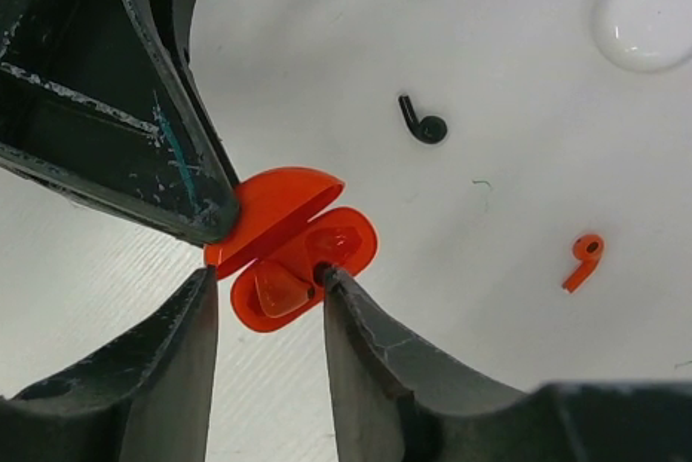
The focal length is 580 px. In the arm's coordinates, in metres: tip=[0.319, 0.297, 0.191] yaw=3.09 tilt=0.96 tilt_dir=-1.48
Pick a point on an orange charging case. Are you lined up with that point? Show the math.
Orange charging case: at (285, 244)
Going straight down, the gripper lands at: (284, 274)
Gap right in the picture ~ 0.001 m
Gap up in the picture ~ 0.009 m
Picture right, in the arm's axes = (cos(yaw), sin(yaw)) = (cos(3.09), sin(3.09)) = (-0.999, 0.052)
Picture up, in the arm's axes = (-sin(yaw), cos(yaw)) = (-0.052, -0.999)
Move = gap right * picture right + gap up * picture up = 0.001 * (-0.999, 0.052) + 0.009 * (-0.052, -0.999) = (-0.001, -0.009) m
New position = tip + move = (0.319, 0.297) + (-0.001, -0.009) = (0.318, 0.288) m
Length of the move = sqrt((-0.001)**2 + (-0.009)**2) = 0.009 m
Lined up (within 0.02 m)? 0.009 < 0.02, so yes
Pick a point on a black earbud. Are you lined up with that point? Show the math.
Black earbud: at (431, 129)
Going straight down, the gripper lands at: (284, 274)
Gap right in the picture ~ 0.052 m
Gap up in the picture ~ 0.070 m
Picture right, in the arm's axes = (cos(yaw), sin(yaw)) = (cos(3.09), sin(3.09)) = (-0.999, 0.052)
Picture up, in the arm's axes = (-sin(yaw), cos(yaw)) = (-0.052, -0.999)
Move = gap right * picture right + gap up * picture up = 0.052 * (-0.999, 0.052) + 0.070 * (-0.052, -0.999) = (-0.056, -0.067) m
New position = tip + move = (0.319, 0.297) + (-0.056, -0.067) = (0.263, 0.230) m
Length of the move = sqrt((-0.056)**2 + (-0.067)**2) = 0.087 m
Lined up (within 0.02 m)? 0.087 >= 0.02, so no
